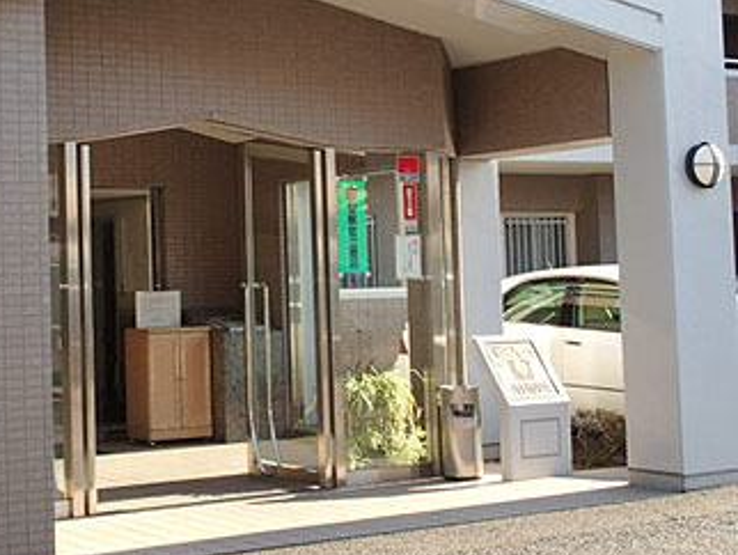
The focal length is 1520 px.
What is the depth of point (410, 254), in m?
10.16
